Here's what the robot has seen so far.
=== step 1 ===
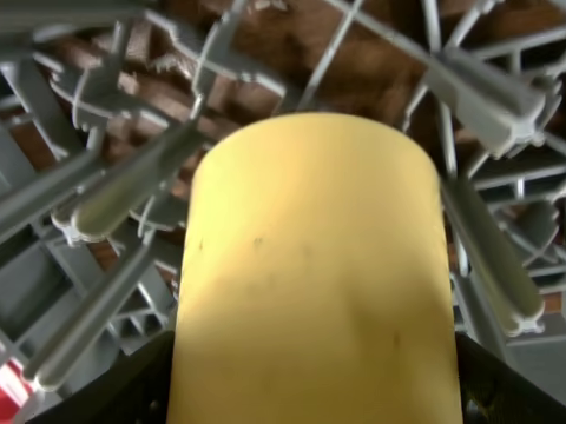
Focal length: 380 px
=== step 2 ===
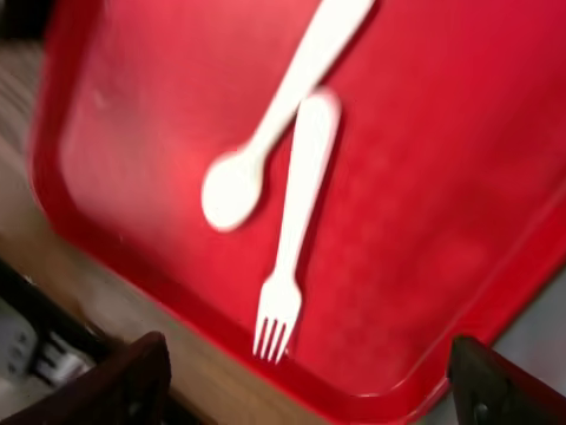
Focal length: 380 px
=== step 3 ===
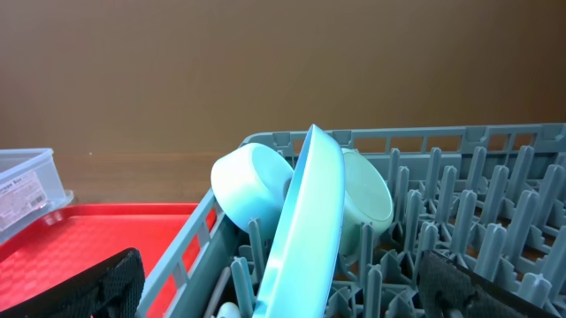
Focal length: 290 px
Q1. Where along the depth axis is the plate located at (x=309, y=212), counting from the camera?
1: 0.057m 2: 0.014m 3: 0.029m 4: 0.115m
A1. 4

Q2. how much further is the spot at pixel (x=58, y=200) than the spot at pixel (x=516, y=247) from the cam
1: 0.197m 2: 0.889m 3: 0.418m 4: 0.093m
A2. 1

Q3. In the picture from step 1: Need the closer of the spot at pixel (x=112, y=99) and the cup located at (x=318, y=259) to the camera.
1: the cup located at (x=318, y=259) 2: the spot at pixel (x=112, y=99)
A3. 1

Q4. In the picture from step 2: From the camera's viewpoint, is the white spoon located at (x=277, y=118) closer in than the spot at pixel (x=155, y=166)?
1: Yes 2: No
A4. 1

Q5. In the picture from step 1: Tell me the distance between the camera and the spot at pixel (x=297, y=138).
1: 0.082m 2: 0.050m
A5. 1

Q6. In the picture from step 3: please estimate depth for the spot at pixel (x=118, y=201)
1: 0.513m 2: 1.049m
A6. 1

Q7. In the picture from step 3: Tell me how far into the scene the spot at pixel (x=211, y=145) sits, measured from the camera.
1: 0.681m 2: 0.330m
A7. 1

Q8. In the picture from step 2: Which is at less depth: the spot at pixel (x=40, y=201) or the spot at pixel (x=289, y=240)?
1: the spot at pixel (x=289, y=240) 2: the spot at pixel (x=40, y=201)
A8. 1

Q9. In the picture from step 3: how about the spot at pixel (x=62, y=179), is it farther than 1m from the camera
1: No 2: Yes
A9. 1

